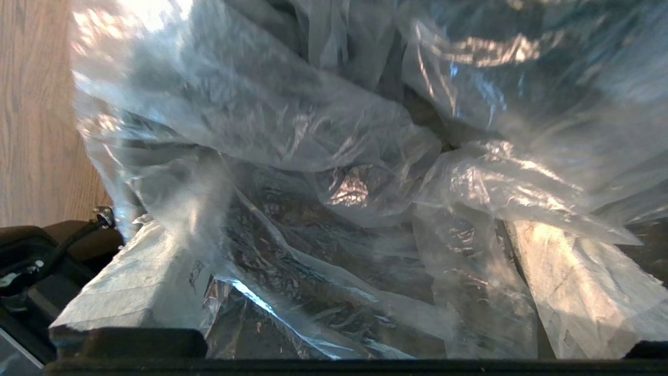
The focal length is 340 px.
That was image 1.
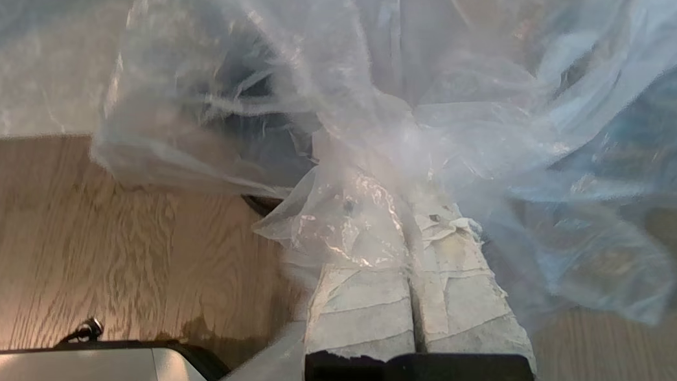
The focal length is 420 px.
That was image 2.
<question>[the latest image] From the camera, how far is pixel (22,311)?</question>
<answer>Somewhere near 75.0 centimetres.</answer>
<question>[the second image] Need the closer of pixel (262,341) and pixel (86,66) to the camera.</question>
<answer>Going with pixel (262,341).</answer>
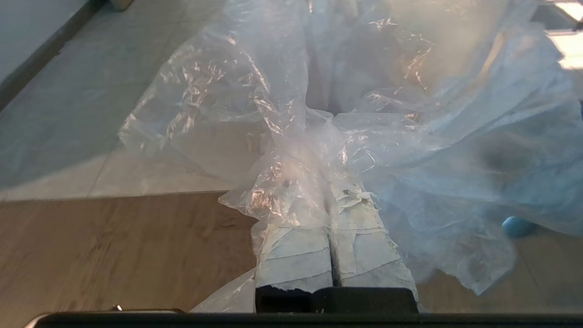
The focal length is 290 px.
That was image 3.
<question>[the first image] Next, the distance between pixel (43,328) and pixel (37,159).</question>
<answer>About 45.7 centimetres.</answer>
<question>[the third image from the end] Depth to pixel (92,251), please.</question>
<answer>36.6 centimetres.</answer>
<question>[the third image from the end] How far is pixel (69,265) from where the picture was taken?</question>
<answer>The camera is 34.1 centimetres from pixel (69,265).</answer>
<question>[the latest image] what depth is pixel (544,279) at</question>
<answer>I'd say 70.8 centimetres.</answer>
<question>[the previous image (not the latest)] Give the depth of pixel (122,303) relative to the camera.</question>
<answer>Pixel (122,303) sits about 73.7 centimetres away.</answer>
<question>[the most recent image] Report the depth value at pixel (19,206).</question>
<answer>94.8 centimetres from the camera.</answer>
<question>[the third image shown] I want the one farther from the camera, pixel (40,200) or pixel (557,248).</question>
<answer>Pixel (40,200) is farther.</answer>
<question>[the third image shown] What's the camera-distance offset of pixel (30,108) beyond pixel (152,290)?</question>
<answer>52.5 centimetres, approximately.</answer>
